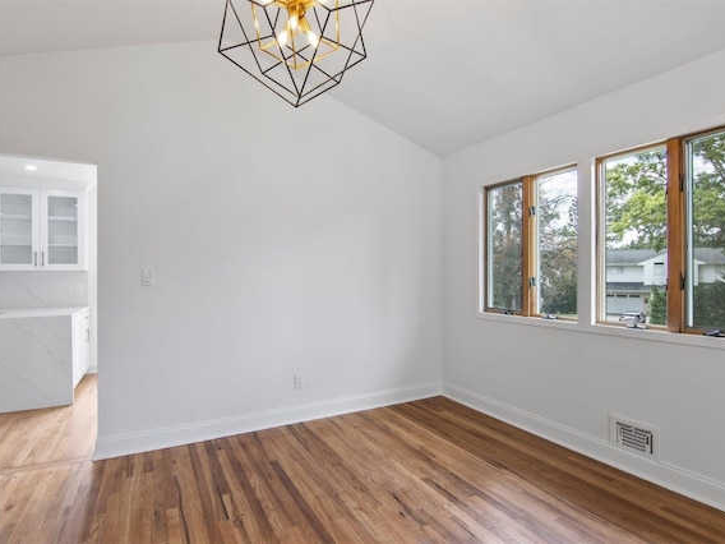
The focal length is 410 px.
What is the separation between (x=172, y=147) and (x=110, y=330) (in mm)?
1450

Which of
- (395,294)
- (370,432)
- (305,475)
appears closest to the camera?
(305,475)

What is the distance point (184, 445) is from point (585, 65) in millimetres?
3920

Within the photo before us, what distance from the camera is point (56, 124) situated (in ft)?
9.70

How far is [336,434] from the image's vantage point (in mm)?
3373

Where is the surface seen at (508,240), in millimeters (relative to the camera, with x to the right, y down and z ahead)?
(1368, -291, 3810)

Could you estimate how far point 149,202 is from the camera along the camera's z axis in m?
3.18

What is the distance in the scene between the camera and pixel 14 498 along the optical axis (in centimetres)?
249

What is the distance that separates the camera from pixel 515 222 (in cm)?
373

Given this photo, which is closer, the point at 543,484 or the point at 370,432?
the point at 543,484

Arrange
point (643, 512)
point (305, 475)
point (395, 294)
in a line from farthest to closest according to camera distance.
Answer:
1. point (395, 294)
2. point (305, 475)
3. point (643, 512)

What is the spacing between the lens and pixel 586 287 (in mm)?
2983

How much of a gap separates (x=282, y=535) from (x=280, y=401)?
155 cm

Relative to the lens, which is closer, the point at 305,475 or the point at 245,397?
the point at 305,475

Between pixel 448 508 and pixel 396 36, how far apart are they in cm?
306

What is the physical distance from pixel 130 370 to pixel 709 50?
425 cm

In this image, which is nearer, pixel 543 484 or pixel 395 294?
pixel 543 484

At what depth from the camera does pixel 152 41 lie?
3.14 metres

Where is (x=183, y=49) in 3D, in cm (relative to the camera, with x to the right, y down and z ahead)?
(-140, -175, 327)

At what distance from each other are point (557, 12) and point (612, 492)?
9.30 ft

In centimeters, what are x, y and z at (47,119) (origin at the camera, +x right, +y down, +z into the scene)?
(-219, -106, 293)

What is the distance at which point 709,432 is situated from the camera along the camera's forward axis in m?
2.30

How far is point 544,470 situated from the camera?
2714 mm
